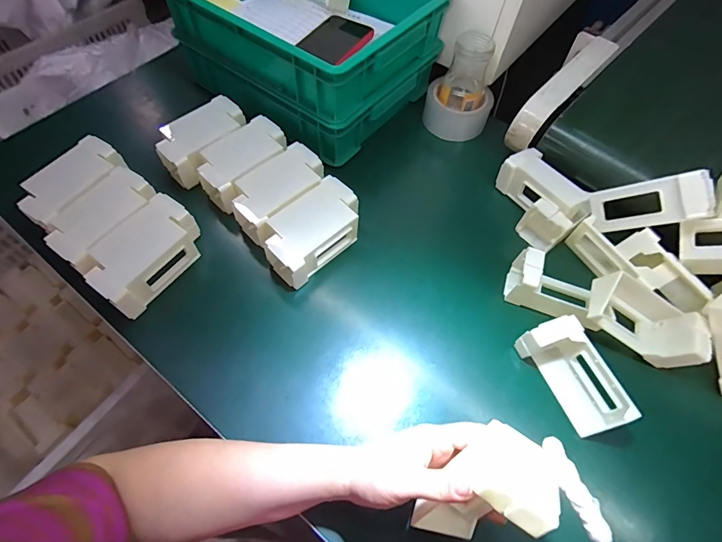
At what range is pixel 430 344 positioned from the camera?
43.9 cm

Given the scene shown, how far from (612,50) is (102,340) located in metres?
0.97

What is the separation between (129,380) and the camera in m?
0.53

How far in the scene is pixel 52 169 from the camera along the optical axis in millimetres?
472

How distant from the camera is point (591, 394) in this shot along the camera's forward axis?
414mm

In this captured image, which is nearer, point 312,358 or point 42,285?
point 312,358

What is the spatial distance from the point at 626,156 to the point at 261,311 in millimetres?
476

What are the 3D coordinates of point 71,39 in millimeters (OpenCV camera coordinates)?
(-675, -538, 875)

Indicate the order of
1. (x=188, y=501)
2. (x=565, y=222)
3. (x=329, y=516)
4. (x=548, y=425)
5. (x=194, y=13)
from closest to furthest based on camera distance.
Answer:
(x=188, y=501) → (x=329, y=516) → (x=548, y=425) → (x=565, y=222) → (x=194, y=13)

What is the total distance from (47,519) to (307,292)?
292mm

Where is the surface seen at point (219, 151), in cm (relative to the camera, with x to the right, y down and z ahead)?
(-18.7, -15.7, 50.4)

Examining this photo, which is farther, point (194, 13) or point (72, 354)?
point (72, 354)

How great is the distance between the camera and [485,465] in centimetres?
29.0

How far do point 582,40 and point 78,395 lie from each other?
102.1 centimetres

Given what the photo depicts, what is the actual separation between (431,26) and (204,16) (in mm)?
316

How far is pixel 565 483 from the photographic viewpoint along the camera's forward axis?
27.0 centimetres

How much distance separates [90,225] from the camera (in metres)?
0.43

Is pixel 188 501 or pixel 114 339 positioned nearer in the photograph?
pixel 188 501

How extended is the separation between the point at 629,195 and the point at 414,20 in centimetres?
33.3

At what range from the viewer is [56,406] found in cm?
69.0

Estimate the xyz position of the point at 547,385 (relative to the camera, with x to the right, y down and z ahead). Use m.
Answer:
(0.197, 0.121, 0.425)

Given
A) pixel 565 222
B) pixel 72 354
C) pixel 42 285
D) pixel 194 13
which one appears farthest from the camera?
pixel 42 285

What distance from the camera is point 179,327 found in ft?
1.45
